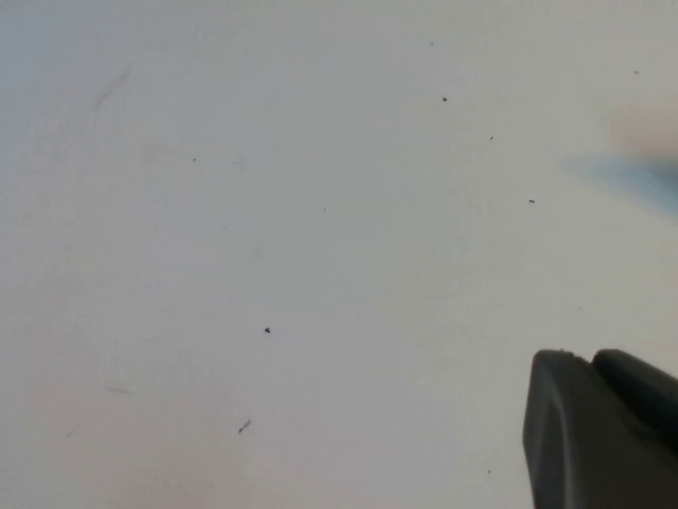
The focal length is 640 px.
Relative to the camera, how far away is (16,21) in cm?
50.5

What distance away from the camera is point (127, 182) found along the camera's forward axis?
0.369 meters

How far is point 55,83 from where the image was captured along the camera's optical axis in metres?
0.439

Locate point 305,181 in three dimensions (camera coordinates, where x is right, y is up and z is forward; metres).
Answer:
(-0.017, 0.046, 0.364)

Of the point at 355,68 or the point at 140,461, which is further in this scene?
the point at 355,68

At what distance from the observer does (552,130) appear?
0.385m

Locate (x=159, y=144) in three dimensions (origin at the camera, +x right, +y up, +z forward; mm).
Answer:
(-107, 72, 390)

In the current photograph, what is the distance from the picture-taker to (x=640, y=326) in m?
0.281

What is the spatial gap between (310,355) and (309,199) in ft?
0.341

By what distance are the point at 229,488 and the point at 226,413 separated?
0.033 meters

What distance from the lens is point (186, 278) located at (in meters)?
0.321

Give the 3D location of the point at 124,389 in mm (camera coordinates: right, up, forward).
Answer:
(-91, -55, 278)

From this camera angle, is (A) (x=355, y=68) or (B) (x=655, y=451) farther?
(A) (x=355, y=68)

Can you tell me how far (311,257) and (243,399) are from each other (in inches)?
3.38

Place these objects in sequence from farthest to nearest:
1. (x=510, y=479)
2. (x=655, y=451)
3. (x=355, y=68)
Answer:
(x=355, y=68) > (x=510, y=479) > (x=655, y=451)

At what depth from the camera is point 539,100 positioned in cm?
40.8

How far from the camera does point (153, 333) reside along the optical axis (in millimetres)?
299

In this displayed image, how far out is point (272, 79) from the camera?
1.428 feet

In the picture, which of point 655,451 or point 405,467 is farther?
point 405,467

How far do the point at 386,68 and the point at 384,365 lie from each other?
24.7 cm

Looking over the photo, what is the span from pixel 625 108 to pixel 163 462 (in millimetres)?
336

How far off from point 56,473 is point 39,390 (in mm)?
45

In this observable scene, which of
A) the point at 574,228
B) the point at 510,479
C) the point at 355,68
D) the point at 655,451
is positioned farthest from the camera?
the point at 355,68
